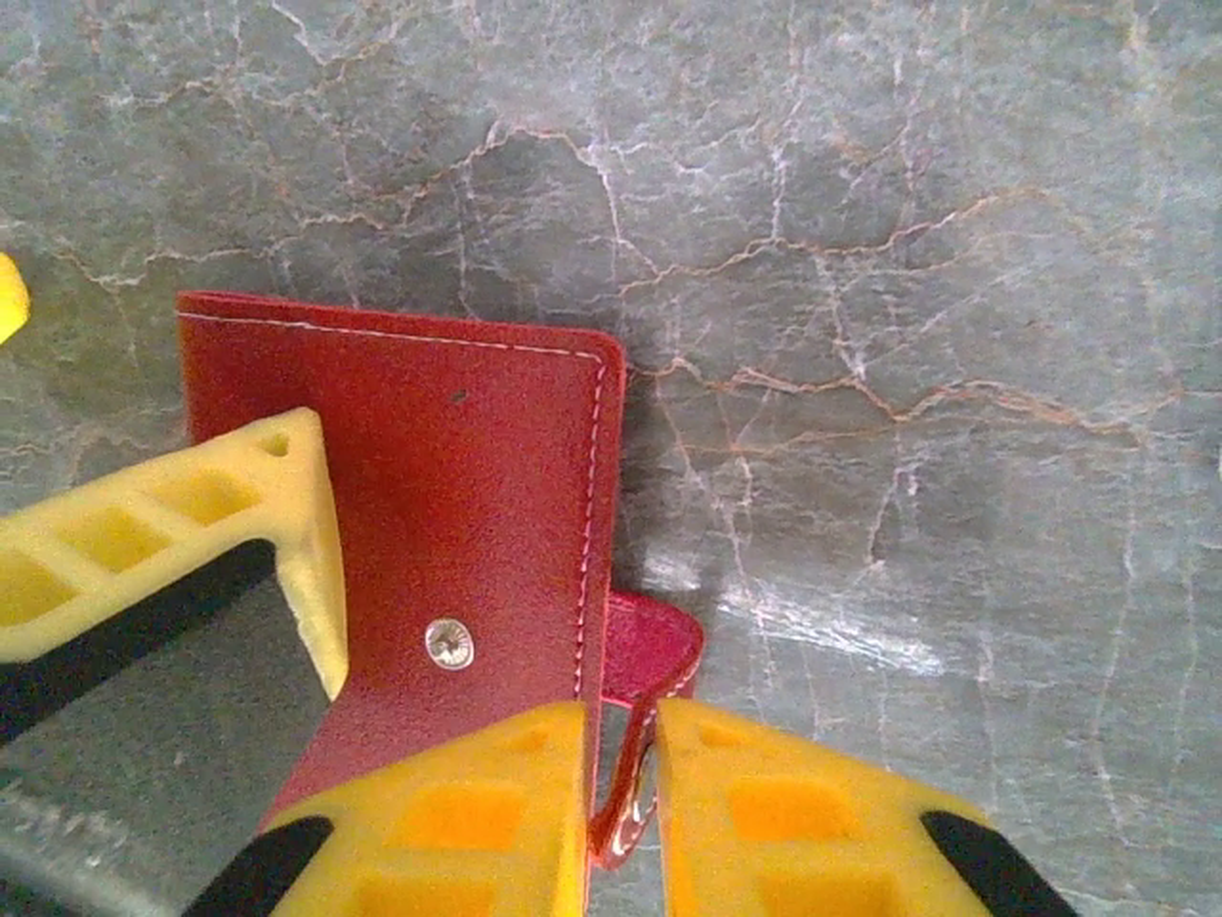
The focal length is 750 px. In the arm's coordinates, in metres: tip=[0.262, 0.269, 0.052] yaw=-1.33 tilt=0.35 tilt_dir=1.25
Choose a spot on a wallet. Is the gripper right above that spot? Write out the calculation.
Wallet: pixel (472, 430)
Going straight down, the gripper lands at: (679, 615)
Error right in the picture ~ -0.030 m
Error up in the picture ~ 0.032 m
Picture right, in the arm's axes = (cos(yaw), sin(yaw)) = (cos(-1.33), sin(-1.33)) = (0.238, -0.971)
Picture up, in the arm's axes = (-sin(yaw), cos(yaw)) = (0.971, 0.238)
Move = error right * picture right + error up * picture up = -0.030 * (0.238, -0.971) + 0.032 * (0.971, 0.238) = (0.024, 0.037) m
Goal = tip + move = (0.262, 0.269) + (0.024, 0.037) = (0.286, 0.306) m
Length of the move = sqrt(0.024**2 + 0.037**2) = 0.044 m
Lined up (within 0.02 m)? 0.044 >= 0.02, so no
